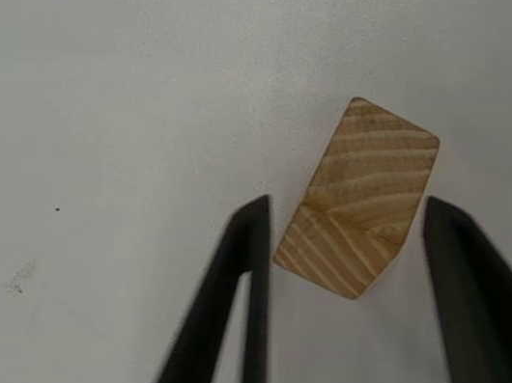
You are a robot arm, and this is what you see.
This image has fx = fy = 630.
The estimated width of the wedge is 2.5 centimetres.
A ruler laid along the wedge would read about 4.7 centimetres.
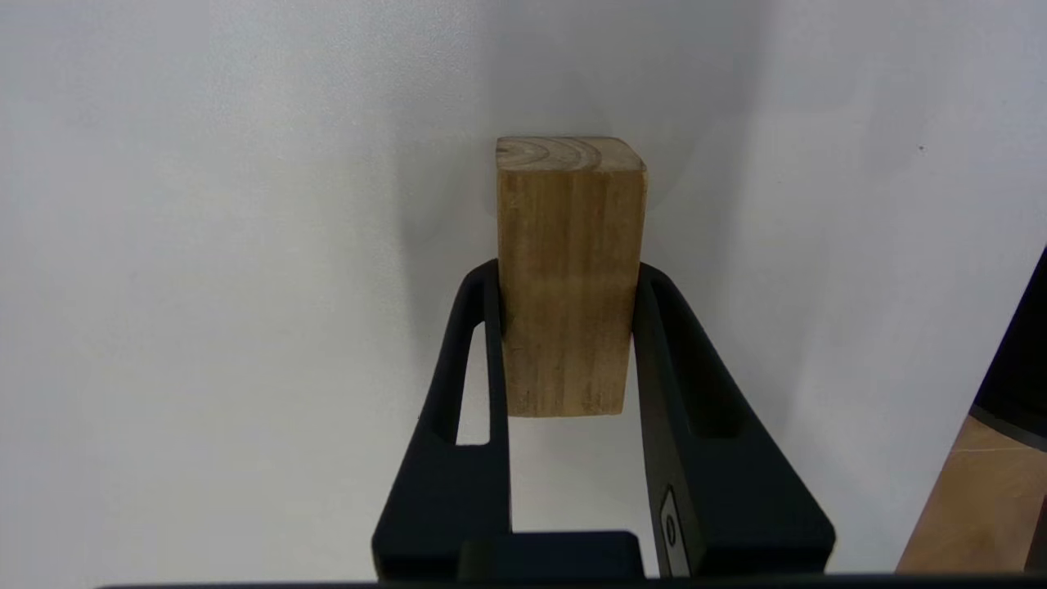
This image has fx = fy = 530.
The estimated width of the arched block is 2.8 centimetres.
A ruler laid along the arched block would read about 6.2 centimetres.
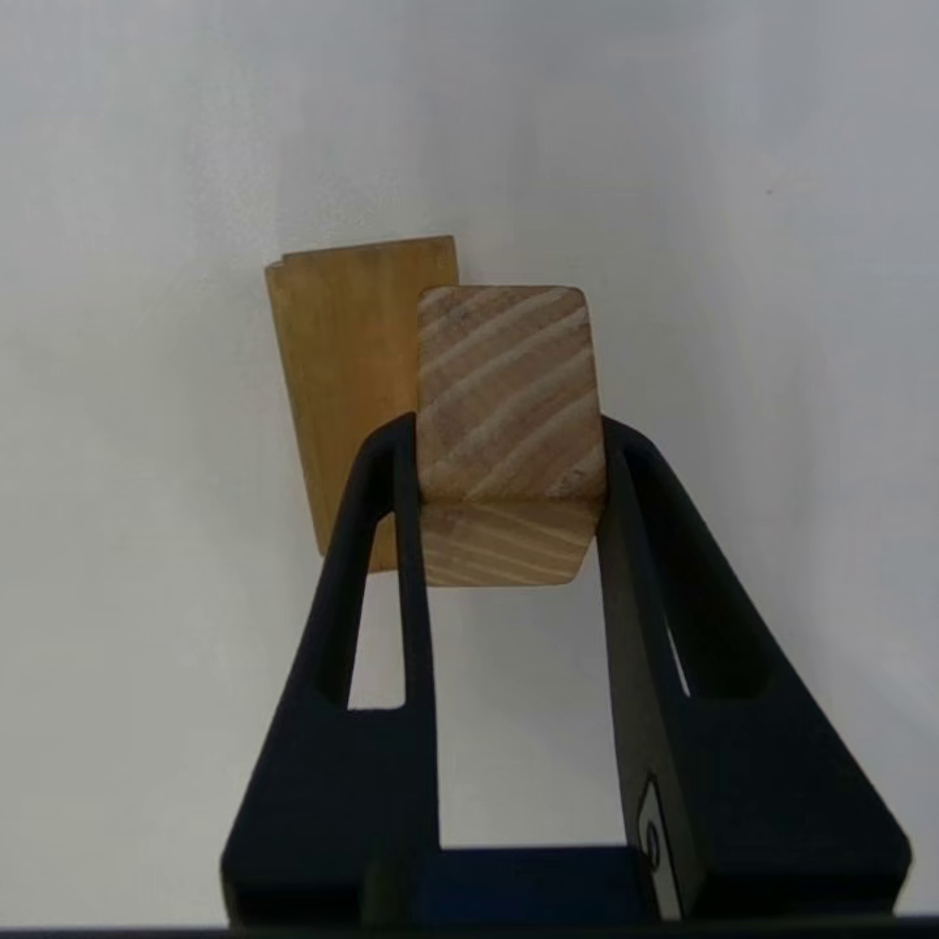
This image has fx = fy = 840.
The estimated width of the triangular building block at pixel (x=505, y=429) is 2.5 centimetres.
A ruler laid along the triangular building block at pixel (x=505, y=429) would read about 4.6 centimetres.
